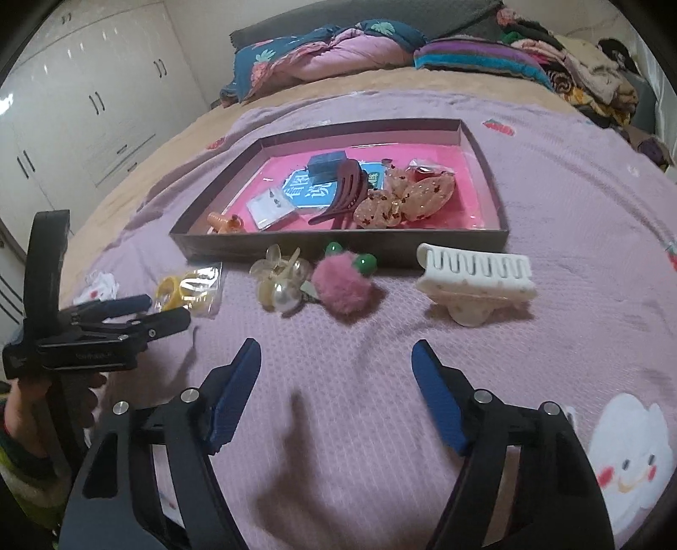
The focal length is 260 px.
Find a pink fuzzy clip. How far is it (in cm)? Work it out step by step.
Pixel: (345, 286)
Opposite edges: (333, 312), (352, 252)
Apparent size = sqrt((352 - 333)^2 + (312 - 252)^2) = 63 px
Physical size: about 3.9 cm
Distance from the camera = focal length * physical size / apparent size = 260 * 3.9 / 63 = 16.1 cm
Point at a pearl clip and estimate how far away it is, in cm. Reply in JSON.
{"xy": [279, 279], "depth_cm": 17.7}
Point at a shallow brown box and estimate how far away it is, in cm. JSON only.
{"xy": [296, 245], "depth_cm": 18.5}
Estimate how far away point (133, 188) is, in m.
0.659
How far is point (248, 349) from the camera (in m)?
0.106
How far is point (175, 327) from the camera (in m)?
0.162
